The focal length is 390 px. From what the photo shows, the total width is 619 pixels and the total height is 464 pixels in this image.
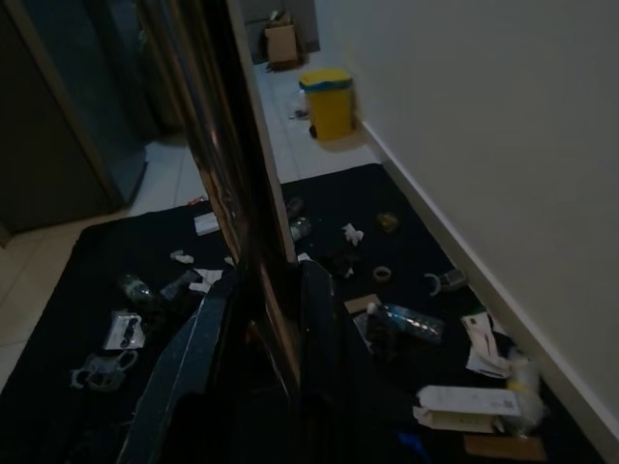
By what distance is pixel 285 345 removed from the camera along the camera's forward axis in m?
0.100

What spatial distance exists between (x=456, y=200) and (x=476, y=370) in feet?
1.231

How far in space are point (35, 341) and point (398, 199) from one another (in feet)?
3.388

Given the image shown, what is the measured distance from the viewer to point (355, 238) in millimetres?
1049

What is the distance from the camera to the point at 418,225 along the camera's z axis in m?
1.068

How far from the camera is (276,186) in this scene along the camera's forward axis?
8.6cm

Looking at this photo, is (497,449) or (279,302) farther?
(497,449)

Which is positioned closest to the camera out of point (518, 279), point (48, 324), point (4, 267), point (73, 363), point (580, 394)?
point (580, 394)

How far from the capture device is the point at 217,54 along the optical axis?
0.069m

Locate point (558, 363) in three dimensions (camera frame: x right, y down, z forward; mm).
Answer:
(406, 222, 638)

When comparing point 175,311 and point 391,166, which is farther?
point 391,166

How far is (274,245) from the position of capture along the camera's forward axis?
90 millimetres

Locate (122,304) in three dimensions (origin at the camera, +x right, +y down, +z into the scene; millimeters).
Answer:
(-485, 195, 1003)

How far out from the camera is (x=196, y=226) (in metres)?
1.217

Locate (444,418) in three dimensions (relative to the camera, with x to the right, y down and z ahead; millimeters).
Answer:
(217, 308, 632)

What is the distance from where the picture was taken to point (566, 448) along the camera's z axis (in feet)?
1.990

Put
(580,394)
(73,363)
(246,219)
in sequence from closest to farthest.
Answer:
(246,219)
(580,394)
(73,363)

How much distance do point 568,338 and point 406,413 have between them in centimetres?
28.9

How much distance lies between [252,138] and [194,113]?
1.2cm

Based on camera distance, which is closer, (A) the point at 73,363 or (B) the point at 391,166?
(A) the point at 73,363

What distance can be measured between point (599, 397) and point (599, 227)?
26.7 centimetres

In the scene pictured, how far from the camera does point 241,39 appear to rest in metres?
0.071

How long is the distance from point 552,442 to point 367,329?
339mm
